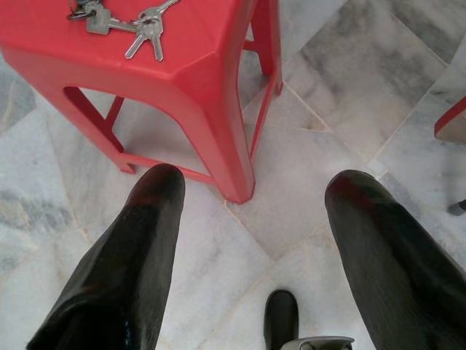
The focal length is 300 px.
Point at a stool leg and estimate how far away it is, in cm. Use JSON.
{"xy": [266, 20], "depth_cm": 48.9}
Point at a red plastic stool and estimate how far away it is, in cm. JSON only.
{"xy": [62, 58], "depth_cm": 28.1}
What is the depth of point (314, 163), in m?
0.681
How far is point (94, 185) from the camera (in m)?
0.715
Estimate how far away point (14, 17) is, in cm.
29.0
